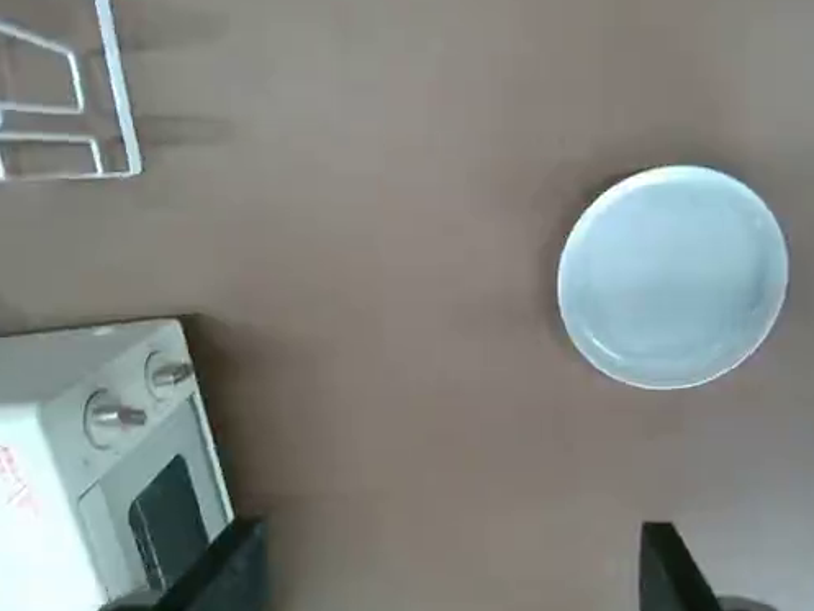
Measured side to side, is the plate larger than 29 centimetres?
No.
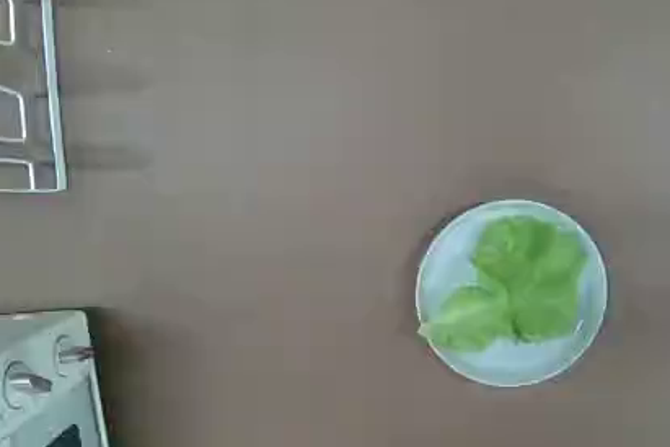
Measured side to side, is the lettuce located at [527, 263] larger than 26 centimetres?
No.
